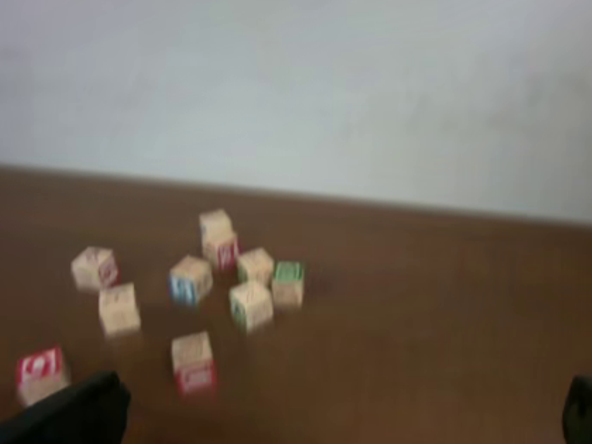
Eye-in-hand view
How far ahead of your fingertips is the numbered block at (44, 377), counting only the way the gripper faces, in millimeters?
200
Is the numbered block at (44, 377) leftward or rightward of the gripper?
left
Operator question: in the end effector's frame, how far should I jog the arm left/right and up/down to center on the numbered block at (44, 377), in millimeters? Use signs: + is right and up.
(-234, -182)
